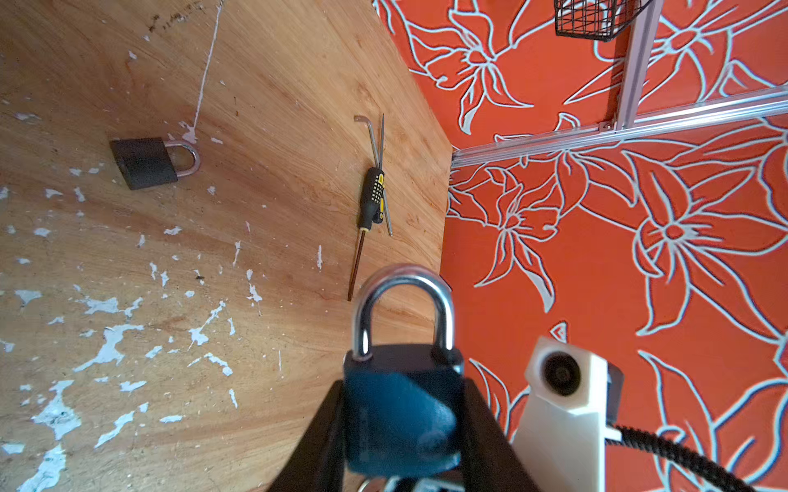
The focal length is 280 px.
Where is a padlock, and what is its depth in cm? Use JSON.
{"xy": [403, 381], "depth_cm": 8.0}
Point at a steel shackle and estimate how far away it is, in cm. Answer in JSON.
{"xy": [400, 274], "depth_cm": 8.2}
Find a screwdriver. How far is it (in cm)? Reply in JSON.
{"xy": [373, 187], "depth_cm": 41.6}
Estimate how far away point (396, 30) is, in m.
0.53
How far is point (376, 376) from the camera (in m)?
0.08
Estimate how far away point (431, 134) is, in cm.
65.3
